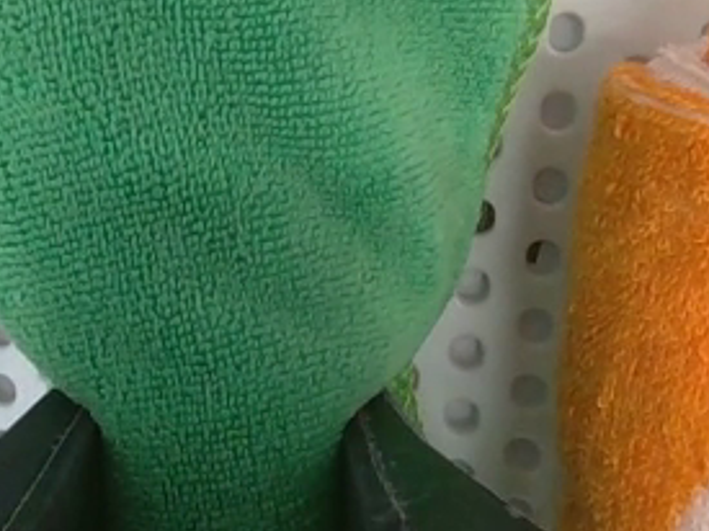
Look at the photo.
Depth reading at the point at (91, 117)? Give it in cm. Answer in JSON. Answer: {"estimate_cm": 9.7}
camera to the point at (344, 3) distance pls
Give it in cm. Answer in JSON. Answer: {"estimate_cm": 10.0}
Hey, which is nearer the camera, the point at (256, 19) or the point at (661, 235)? Answer in JSON. Answer: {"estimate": "point at (256, 19)"}
Camera distance of the point at (424, 125)? Give it in cm. Answer in JSON. Answer: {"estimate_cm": 10.9}
what is distance of the point at (669, 491) to the camera
Give it in cm. Answer in JSON. Answer: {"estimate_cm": 12.0}
Depth of the point at (179, 150) from the viewer? Give it in cm. Answer in JSON. Answer: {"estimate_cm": 9.9}
